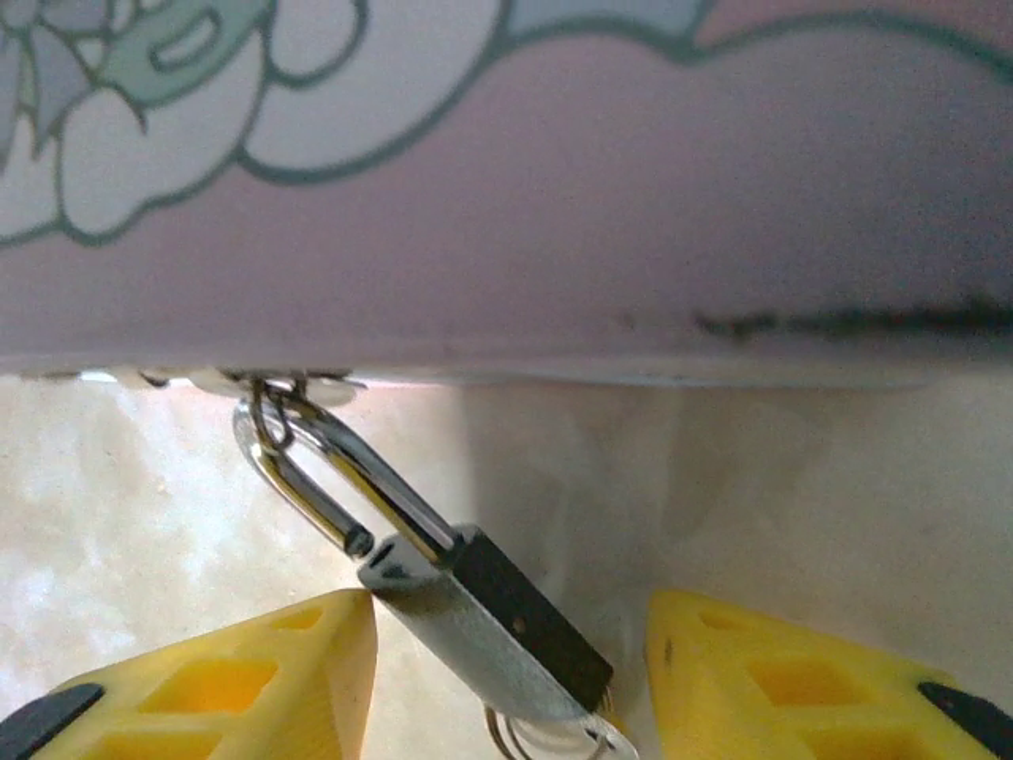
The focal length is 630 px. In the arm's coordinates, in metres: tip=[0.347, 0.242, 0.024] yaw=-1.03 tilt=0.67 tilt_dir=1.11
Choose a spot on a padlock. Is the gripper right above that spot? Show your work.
Padlock: pixel (440, 577)
Spot straight below the gripper: (511, 622)
Error right in the image ≈ -0.003 m
Error up in the image ≈ 0.010 m
Image right, in the arm's axes = (cos(yaw), sin(yaw)) = (cos(-1.03), sin(-1.03)) = (0.515, -0.857)
Image up, in the arm's axes = (-sin(yaw), cos(yaw)) = (0.857, 0.515)
Move = error right × image right + error up × image up = -0.003 × (0.515, -0.857) + 0.010 × (0.857, 0.515) = (0.007, 0.008) m
New position = tip + move = (0.347, 0.242) + (0.007, 0.008) = (0.354, 0.250) m
Length of the move = √(0.007² + 0.008²) = 0.011 m
Lined up (within 0.02 m)? 0.011 < 0.02, so yes
